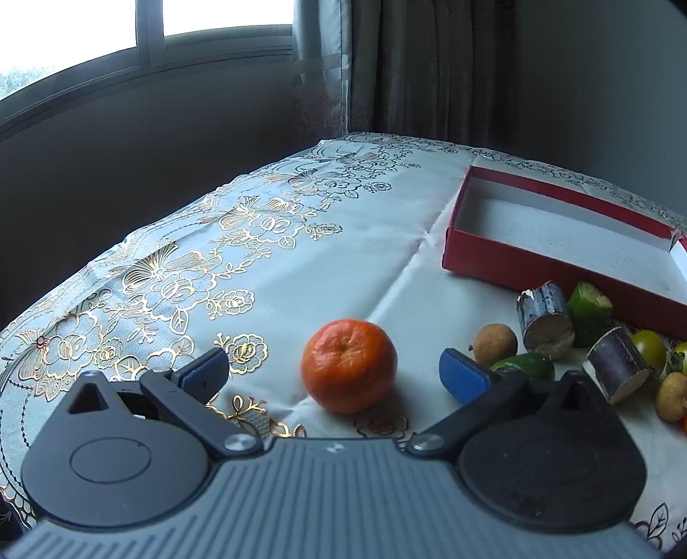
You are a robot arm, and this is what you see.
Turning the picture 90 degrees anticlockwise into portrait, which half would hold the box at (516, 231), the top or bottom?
top

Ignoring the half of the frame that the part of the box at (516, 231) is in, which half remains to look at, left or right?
left

